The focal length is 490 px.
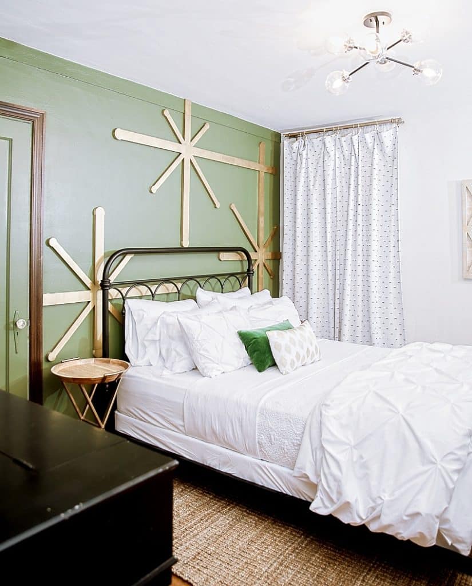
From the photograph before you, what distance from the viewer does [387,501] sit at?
2.07 metres

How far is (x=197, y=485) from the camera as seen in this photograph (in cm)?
298

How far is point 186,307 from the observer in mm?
3672

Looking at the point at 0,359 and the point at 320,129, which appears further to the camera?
the point at 320,129

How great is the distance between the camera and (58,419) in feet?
4.58

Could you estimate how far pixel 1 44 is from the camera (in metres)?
2.81

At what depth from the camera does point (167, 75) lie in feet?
11.3

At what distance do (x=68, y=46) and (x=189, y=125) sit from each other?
1.22 metres

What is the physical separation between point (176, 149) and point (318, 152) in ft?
5.10

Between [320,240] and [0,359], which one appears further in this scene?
[320,240]

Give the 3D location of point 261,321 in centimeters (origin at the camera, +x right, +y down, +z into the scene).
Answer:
(19, 21, 371)

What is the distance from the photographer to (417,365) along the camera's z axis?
2971mm

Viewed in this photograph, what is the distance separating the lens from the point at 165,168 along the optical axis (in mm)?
3830

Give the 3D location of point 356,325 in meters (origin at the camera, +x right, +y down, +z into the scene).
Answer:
(1.12, 0.30, 4.59)

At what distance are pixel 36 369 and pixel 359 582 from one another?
2.16 meters

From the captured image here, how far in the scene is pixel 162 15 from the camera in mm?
2541

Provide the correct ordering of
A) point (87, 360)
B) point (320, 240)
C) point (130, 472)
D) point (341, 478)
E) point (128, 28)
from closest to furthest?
point (130, 472), point (341, 478), point (128, 28), point (87, 360), point (320, 240)

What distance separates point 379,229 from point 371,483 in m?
2.81

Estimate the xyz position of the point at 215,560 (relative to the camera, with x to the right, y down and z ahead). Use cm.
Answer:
(-9, 123, 227)

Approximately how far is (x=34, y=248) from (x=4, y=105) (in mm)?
828

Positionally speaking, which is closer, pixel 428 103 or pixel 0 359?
pixel 0 359

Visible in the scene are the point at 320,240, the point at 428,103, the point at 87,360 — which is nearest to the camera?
the point at 87,360

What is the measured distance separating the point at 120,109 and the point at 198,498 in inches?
103
